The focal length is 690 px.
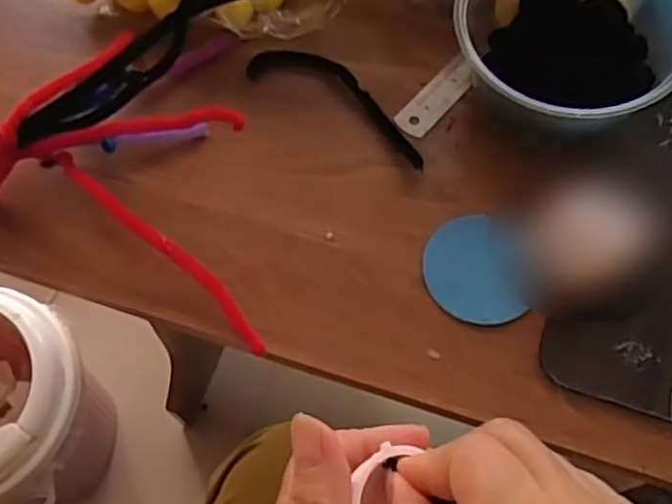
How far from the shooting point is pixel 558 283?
334 mm

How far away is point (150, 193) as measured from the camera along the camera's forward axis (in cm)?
36.0

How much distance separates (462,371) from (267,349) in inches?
3.63

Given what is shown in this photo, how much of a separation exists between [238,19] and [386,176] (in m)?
0.125

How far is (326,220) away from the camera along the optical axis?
35.4 cm

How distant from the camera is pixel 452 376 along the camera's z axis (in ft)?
1.053

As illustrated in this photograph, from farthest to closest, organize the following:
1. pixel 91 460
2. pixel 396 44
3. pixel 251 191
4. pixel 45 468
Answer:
pixel 91 460 → pixel 45 468 → pixel 396 44 → pixel 251 191

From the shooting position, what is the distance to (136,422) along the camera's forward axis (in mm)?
1018

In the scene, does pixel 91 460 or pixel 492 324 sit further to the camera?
pixel 91 460

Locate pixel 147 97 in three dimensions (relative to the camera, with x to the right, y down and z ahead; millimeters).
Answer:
(-105, -87, 386)

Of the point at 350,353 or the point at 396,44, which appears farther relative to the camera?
the point at 396,44

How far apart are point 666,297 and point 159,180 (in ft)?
0.861

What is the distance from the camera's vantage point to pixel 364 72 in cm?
39.4

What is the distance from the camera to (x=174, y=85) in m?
0.392

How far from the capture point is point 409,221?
1.159 feet

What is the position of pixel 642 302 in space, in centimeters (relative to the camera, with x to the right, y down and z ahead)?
(14.8, 2.4, 33.0)

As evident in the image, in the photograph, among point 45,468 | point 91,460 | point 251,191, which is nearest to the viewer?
point 251,191

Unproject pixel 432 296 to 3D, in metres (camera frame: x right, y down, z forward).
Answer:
(0.047, 0.022, 0.335)

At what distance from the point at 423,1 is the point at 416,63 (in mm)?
39

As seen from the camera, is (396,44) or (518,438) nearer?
(518,438)

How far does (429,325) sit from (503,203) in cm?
7.8

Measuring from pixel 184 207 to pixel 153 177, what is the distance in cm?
2.7

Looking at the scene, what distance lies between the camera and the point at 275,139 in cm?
37.3
